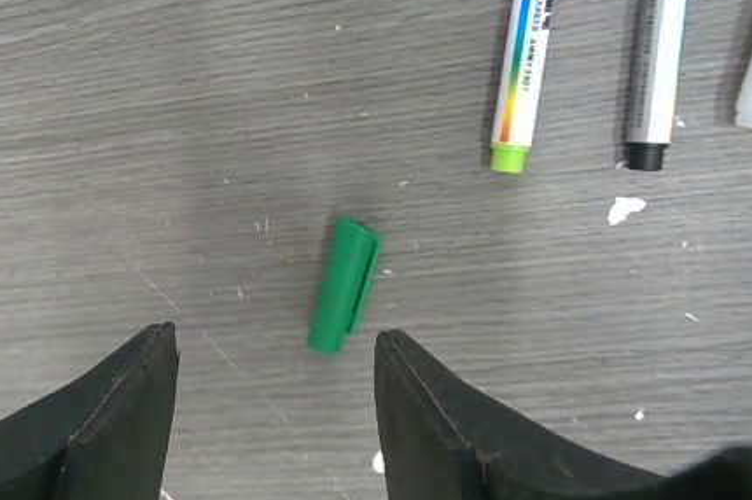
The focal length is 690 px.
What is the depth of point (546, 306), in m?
0.204
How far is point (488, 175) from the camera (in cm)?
19.9
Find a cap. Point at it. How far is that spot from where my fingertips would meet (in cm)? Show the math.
Where the fingertips would meet: at (274, 343), depth: about 14.9 cm
Cap: at (354, 257), depth: about 20.0 cm
Ahead = object depth - fingertip depth = 20.0 - 14.9 = 5.1 cm
Right of the fingertips: about 2.2 cm
Down from the fingertips: about -1.9 cm
Straight-line distance = sqrt(ahead^2 + right^2 + down^2) = sqrt(5.1^2 + 2.2^2 + (-1.9)^2) = 5.9 cm
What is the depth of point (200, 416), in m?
0.229
